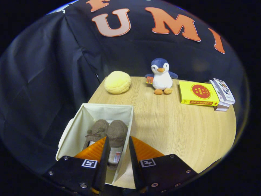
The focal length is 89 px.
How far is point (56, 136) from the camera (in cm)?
59.0
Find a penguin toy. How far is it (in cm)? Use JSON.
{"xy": [161, 76], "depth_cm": 42.5}
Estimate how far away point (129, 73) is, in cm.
74.7
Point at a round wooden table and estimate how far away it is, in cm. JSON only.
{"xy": [173, 128], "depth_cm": 32.5}
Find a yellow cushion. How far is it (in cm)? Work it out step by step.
Pixel: (117, 82)
Opposite edges: (104, 82), (131, 82)
Apparent size = 131 − 104 = 27 px
Real size ≈ 15.5 cm
Depth = focal length × real size ÷ apparent size = 89 × 15.5 ÷ 27 = 51.1 cm
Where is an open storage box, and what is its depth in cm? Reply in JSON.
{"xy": [73, 133], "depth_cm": 25.0}
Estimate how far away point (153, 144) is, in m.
0.30
